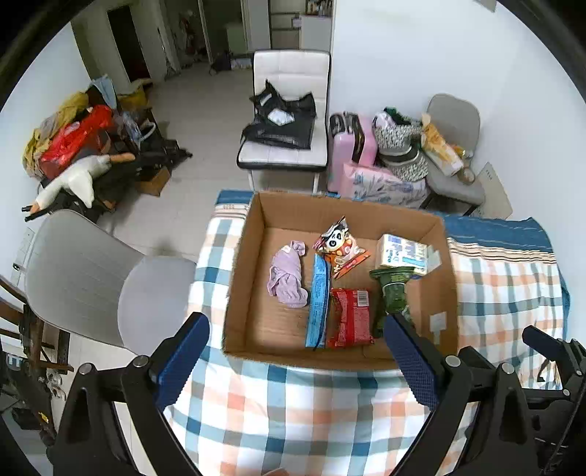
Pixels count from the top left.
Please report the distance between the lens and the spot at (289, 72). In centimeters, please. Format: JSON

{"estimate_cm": 88.3}

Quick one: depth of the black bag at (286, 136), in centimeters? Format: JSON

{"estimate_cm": 96.9}

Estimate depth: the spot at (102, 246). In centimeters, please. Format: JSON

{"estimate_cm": 58.3}

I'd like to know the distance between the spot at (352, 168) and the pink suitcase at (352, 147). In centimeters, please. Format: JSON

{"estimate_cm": 10.6}

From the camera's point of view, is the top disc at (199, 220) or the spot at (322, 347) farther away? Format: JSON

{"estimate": null}

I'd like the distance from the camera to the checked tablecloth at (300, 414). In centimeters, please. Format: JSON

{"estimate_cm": 28.6}

